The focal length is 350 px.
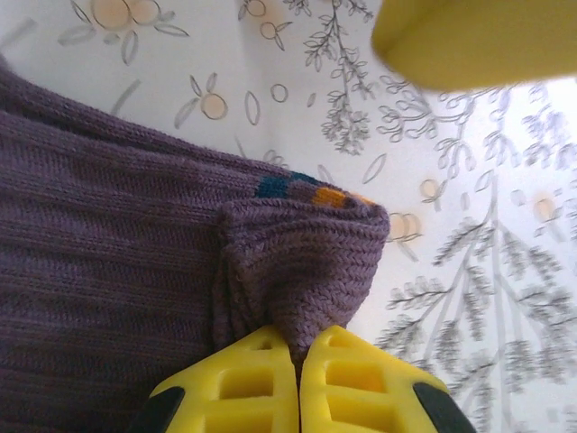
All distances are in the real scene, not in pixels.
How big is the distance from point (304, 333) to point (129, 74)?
3.61 inches

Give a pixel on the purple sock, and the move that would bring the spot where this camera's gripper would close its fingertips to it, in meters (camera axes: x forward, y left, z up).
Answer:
[108,271], offset (-0.002, 0.050, 0.020)

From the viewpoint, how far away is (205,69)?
11.3 cm

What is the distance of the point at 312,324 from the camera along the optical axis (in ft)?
0.271

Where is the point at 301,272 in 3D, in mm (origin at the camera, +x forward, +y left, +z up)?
(88, -3, -14)

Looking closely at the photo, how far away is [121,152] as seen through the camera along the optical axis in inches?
3.74

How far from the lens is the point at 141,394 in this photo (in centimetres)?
8.9

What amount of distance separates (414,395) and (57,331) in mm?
84

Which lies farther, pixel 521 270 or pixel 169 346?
pixel 521 270

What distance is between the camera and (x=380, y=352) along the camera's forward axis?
2.97 inches

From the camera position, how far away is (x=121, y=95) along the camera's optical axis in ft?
0.346

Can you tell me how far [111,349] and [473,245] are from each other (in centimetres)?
12.4

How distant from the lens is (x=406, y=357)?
118mm

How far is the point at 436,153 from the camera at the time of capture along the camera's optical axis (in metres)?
0.133

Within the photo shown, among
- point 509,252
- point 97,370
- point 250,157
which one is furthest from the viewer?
point 509,252

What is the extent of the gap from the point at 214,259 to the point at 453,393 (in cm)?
9.5

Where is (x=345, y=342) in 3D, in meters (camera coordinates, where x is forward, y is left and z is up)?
(0.080, -0.012, -0.029)
